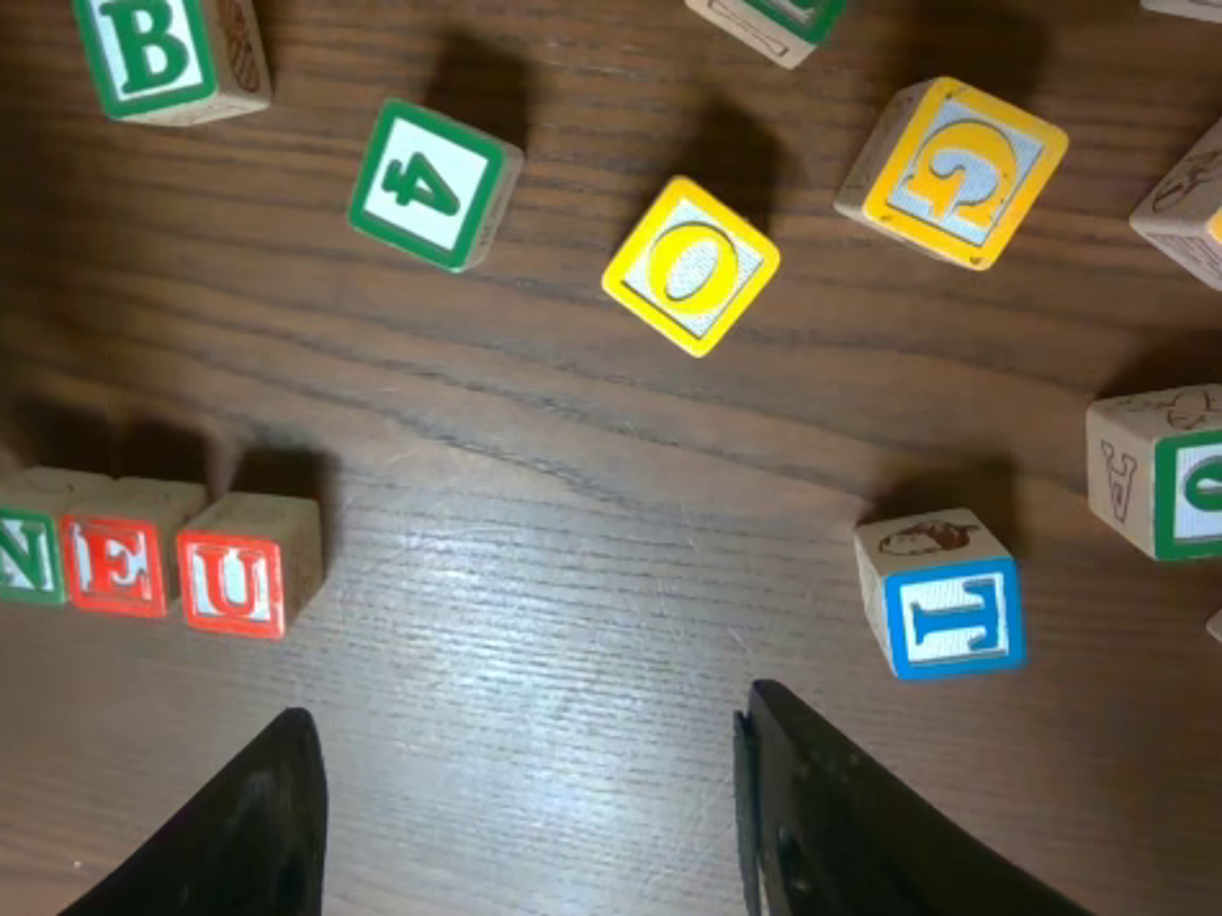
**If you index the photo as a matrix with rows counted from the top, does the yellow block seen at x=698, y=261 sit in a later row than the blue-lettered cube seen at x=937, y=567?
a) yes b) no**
b)

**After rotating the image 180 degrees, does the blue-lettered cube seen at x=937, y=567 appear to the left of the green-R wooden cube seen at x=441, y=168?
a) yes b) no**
a)

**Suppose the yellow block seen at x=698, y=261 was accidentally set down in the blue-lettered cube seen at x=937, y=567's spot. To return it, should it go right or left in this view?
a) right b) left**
b)

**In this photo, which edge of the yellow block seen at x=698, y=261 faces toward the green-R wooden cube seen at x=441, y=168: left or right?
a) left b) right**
a)

